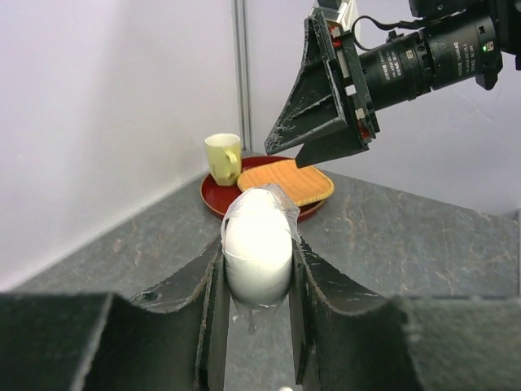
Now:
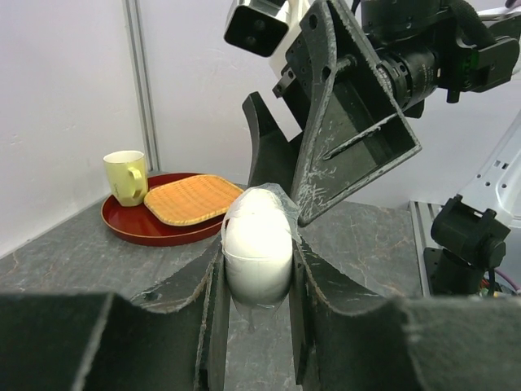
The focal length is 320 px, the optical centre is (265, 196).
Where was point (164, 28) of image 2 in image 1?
[267, 12]
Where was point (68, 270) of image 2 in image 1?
[173, 241]
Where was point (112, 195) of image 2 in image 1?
[210, 174]
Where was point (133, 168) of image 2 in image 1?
[229, 152]
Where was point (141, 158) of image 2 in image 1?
[237, 142]
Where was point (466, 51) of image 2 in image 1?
moved
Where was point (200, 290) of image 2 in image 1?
on the gripper
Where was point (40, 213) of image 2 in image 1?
[152, 186]
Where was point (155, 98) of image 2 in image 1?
[253, 81]
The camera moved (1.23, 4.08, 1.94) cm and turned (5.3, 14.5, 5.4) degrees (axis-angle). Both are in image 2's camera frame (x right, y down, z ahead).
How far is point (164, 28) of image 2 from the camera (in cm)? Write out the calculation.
In image 1: (267, 12)
Lens distortion: small
Without the rotation = (267, 12) rotated by (-5.3, -14.5, -5.4) degrees = (170, 48)
Parallax in y = 48 - 28 = 20 px
Pixels from centre = 48 - 196 = -148 px
Depth = (focal length × move down - pixels from centre × move ahead) / parallax = (320 × 4.08 - (-148) × 1.94) / 20 = (1305.6 - (-287.12)) / 20 = 1592.72 / 20 = 79.6 cm
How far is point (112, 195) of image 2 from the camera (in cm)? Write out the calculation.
In image 1: (210, 174)
Lens distortion: small
Without the rotation = (210, 174) rotated by (-5.3, -14.5, -5.4) degrees = (120, 213)
Parallax in y = 213 - 195 = 18 px
Pixels from centre = 213 - 196 = 17 px
Depth = (focal length × move down - pixels from centre × move ahead) / parallax = (320 × 4.08 - 17 × 1.94) / 18 = (1305.6 - 32.98) / 18 = 1272.62 / 18 = 70.7 cm
